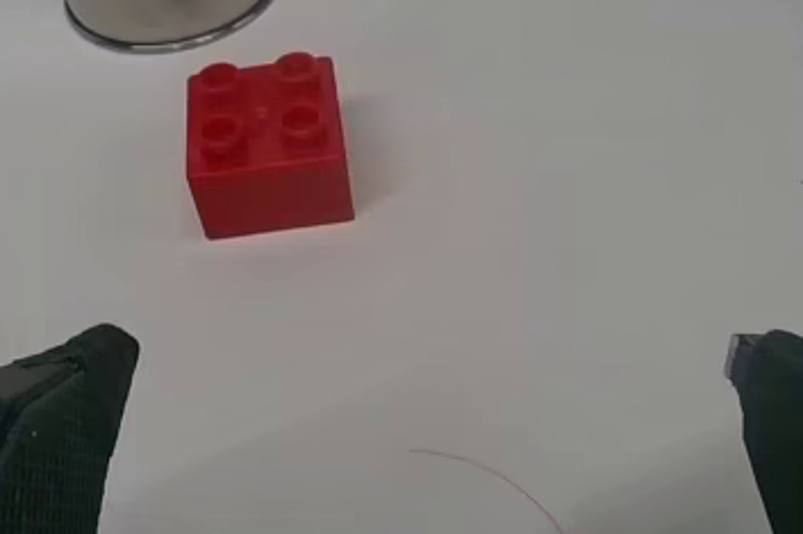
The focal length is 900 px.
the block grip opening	1.2 inches
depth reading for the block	6.9 inches
